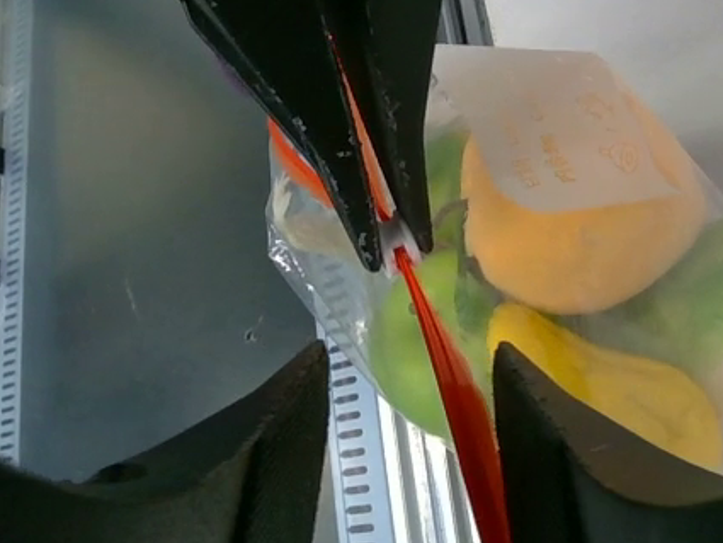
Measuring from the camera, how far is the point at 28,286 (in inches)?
25.67

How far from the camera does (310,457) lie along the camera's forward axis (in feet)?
0.388

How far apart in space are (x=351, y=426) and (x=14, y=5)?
0.568 meters

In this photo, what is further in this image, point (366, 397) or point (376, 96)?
point (366, 397)

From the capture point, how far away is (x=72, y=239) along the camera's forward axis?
0.623 metres

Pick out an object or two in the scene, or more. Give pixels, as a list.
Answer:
- orange ball (575,217)
- zipper (456,397)

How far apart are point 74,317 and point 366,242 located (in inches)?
19.80

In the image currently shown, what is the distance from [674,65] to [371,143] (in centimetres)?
26.6

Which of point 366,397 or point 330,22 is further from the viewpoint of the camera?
point 366,397

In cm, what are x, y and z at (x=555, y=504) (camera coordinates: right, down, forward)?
(2.5, 3.0, 8.2)

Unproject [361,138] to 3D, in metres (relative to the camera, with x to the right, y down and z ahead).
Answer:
(0.000, -0.031, 0.158)

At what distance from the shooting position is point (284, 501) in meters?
0.097

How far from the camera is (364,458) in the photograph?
41.4 cm

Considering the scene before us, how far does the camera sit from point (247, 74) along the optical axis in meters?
0.140

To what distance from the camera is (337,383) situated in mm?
436

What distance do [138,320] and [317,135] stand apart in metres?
0.448

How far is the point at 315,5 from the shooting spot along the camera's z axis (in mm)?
123
